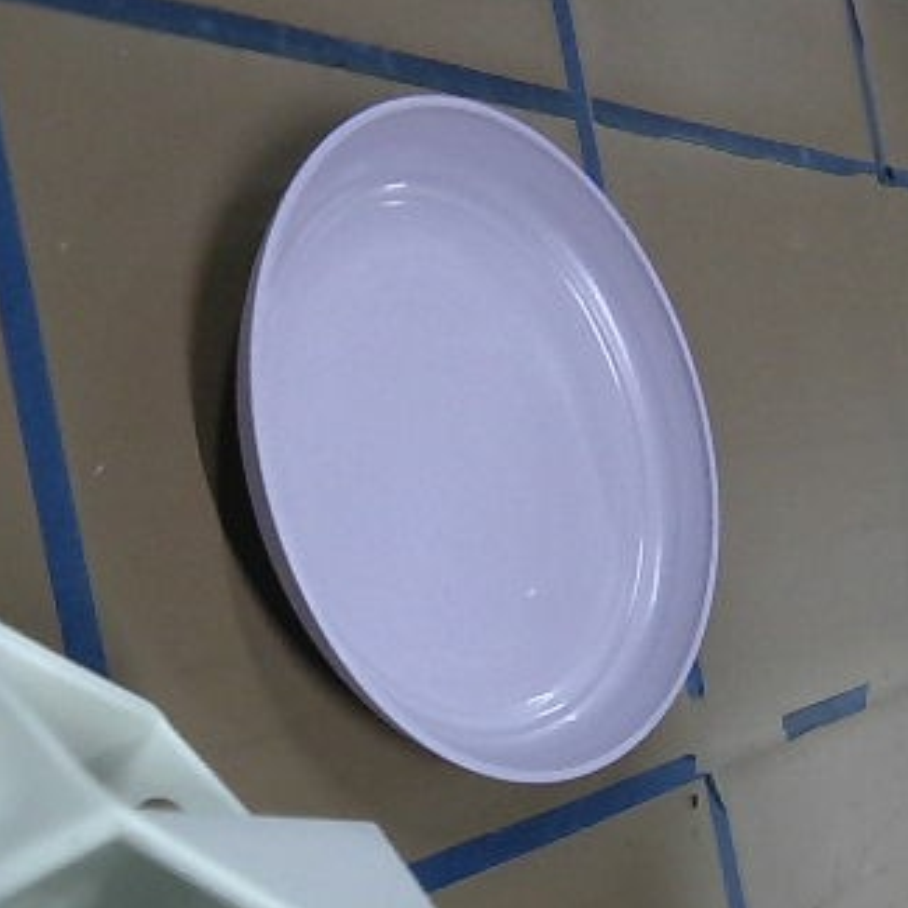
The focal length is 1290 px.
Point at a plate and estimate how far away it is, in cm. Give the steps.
Location: (481, 442)
Endpoints: (391, 105), (559, 777)
Span in pixels = √((559 - 391)² + (777 - 105)²) = 693 px
Physical span ≈ 19.4 cm
Distance = focal length · physical span / span in pixels = 1290 · 19.4 / 693 = 36.1 cm
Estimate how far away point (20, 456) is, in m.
0.290
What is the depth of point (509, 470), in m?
0.401
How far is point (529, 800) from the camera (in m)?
0.395
